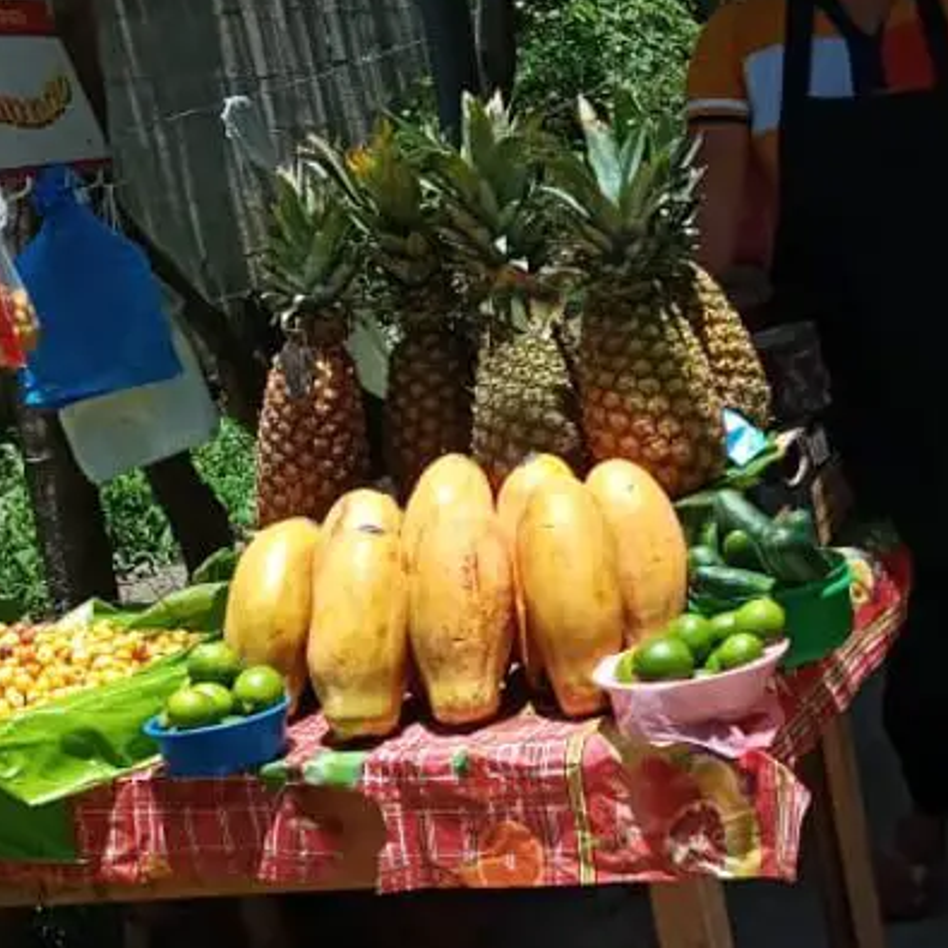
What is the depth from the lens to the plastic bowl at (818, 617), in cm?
245.7
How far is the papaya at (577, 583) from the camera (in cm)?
244.9
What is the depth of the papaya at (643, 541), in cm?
250.4
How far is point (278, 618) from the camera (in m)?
2.648
